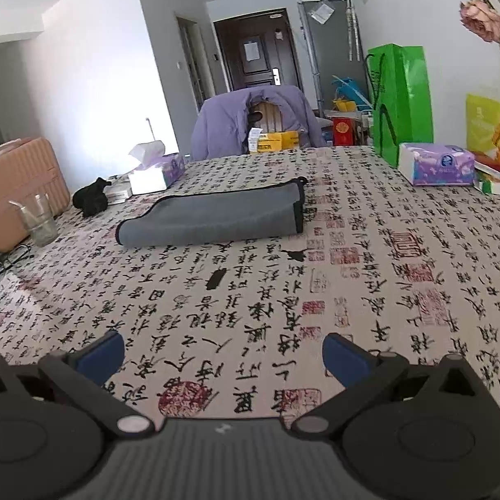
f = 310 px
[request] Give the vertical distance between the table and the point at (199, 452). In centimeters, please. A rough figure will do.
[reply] 16
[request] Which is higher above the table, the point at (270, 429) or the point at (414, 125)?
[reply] point at (270, 429)
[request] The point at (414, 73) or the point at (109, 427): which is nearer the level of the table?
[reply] point at (109, 427)
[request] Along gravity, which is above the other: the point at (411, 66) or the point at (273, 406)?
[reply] point at (411, 66)
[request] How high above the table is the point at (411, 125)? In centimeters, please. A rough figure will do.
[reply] 10
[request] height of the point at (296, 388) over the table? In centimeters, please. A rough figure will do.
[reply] 0
